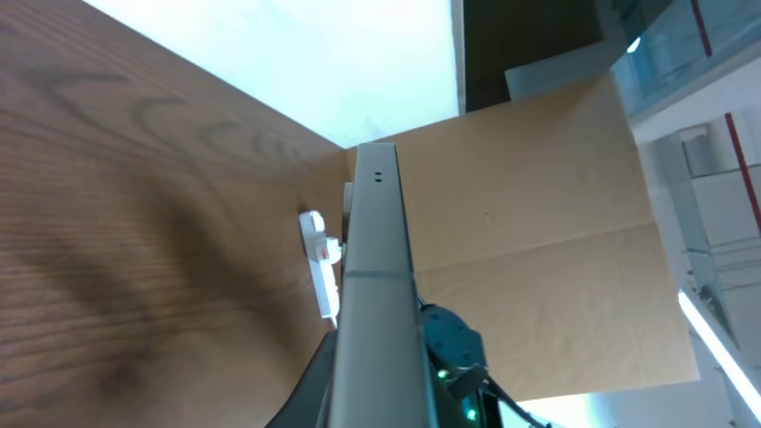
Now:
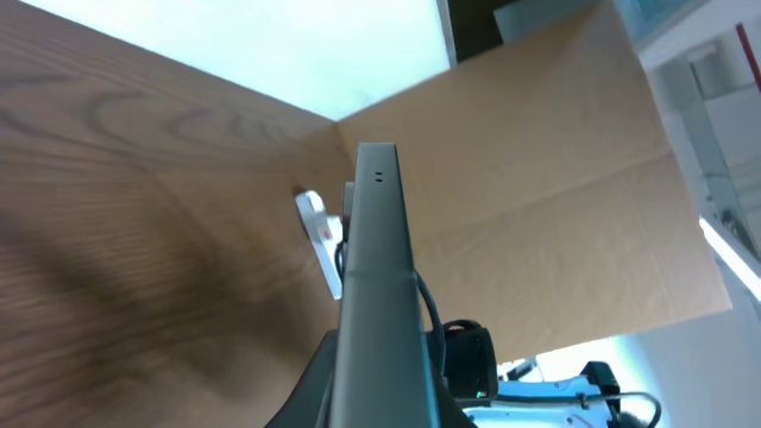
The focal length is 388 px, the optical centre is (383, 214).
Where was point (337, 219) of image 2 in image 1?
[335, 240]
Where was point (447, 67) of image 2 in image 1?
[456, 114]
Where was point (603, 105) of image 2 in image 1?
[596, 170]
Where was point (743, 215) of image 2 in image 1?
[721, 293]
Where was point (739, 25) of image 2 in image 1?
[727, 114]
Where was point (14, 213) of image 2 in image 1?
[65, 193]
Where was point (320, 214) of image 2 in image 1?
[320, 234]
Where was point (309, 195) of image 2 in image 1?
[312, 215]
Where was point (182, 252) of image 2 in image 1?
[195, 251]
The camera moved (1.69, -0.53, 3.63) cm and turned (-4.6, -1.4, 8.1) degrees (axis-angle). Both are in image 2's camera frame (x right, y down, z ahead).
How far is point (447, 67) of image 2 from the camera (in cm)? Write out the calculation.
Same point in image 1: (456, 114)
Lens distortion: small
With the camera's turn undone = (456, 114) rotated by (4.6, 1.4, -8.1) degrees = (450, 69)
Shift in x = 450 - 447 = 3 px, too small to triangulate
Depth by eye ~ 102.6 cm
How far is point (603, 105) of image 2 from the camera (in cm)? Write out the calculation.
Same point in image 1: (596, 170)
Lens distortion: small
With the camera's turn undone = (596, 170) rotated by (4.6, 1.4, -8.1) degrees = (601, 106)
Shift in x = 601 - 603 = -2 px, too small to triangulate
Depth by eye ~ 94.0 cm
